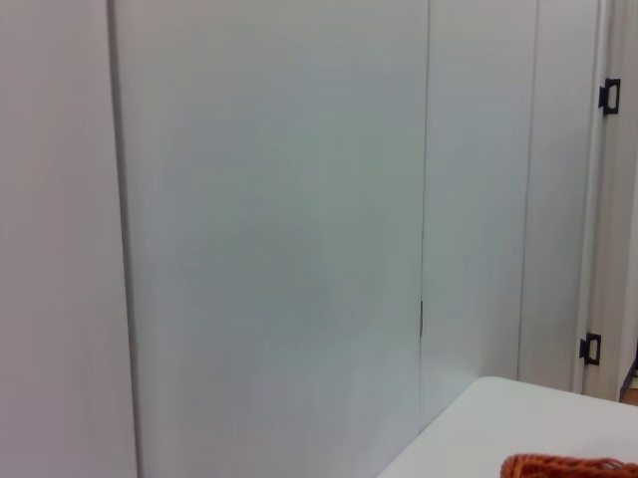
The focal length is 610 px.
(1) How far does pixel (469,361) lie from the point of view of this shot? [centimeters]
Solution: 80.2 centimeters
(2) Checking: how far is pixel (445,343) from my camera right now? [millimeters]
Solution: 731 millimeters
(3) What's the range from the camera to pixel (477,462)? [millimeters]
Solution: 649 millimeters
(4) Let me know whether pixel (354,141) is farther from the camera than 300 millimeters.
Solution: yes
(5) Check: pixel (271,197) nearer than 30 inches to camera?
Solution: yes
